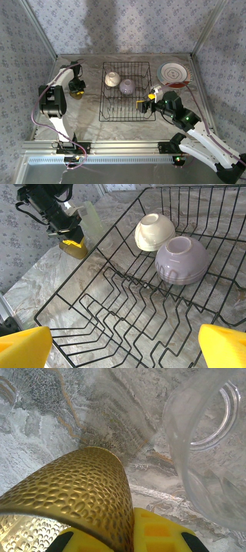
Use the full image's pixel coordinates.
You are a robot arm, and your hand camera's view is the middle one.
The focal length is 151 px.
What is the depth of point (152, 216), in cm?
39.7
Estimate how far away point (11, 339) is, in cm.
7.3
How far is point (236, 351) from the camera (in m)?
0.06
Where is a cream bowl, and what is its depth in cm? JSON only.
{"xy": [153, 232], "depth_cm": 37.7}
